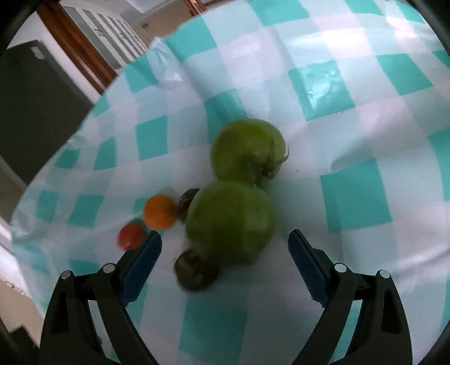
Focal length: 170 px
Q: If this photo were flipped horizontally, which side would the red tomato at (132, 235) be on, right or left?
A: right
Q: For the green fruit at (230, 223) and the orange at (160, 212) to be equally far from the camera by moving only the orange at (160, 212), should the orange at (160, 212) go toward the camera or away from the camera?
A: toward the camera
Q: To tow the red tomato at (132, 235) toward the nearer side edge of the picture, do you pull it right?
A: no
Q: To widen the gap between the green fruit at (230, 223) and the orange at (160, 212) by moving only the orange at (160, 212), should it be shoved right or left in the image?
A: left
Q: After a 90-degree counterclockwise rotation of the image, is the orange at (160, 212) positioned above or below the green fruit at (230, 223)?
A: below
